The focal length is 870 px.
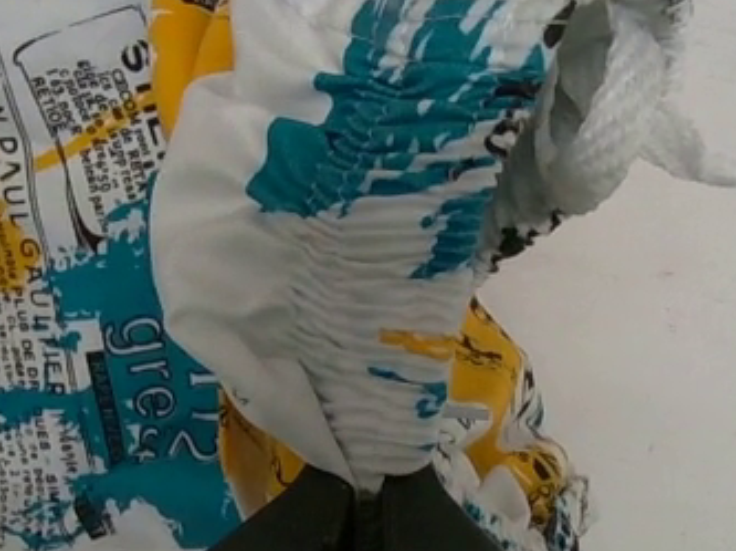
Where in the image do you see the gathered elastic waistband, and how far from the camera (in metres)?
(372,191), 0.113 metres

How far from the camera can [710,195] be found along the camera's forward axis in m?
0.320

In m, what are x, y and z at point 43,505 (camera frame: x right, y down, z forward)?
(-0.115, 0.082, 0.308)

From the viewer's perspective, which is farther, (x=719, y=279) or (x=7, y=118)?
(x=719, y=279)

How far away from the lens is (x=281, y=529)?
9.3cm

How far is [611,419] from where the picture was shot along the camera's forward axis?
1.116 ft

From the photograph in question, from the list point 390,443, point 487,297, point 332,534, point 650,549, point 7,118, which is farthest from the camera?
point 650,549

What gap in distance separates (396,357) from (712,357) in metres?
0.259

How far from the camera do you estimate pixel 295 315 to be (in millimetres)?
119

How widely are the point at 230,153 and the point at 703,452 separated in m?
0.287

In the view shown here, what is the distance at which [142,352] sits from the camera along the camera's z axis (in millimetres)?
297

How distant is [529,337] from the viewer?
1.081 feet

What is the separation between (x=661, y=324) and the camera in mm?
332

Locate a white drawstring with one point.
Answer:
(679, 158)

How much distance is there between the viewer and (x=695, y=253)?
0.325 m

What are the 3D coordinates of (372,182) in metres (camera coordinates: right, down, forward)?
(0.001, -0.012, 0.113)

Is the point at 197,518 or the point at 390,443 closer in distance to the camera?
the point at 390,443
